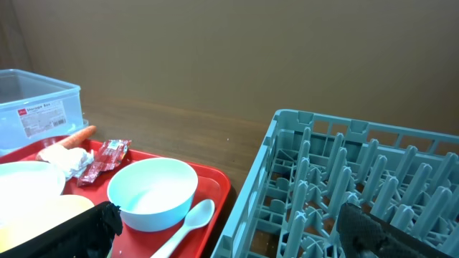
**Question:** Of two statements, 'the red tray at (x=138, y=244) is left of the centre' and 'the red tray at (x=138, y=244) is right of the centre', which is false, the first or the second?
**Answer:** the second

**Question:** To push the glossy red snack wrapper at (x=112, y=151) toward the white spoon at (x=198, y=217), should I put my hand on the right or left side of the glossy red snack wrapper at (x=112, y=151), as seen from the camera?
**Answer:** left

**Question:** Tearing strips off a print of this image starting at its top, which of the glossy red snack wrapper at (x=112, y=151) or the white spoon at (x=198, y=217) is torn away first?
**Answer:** the glossy red snack wrapper

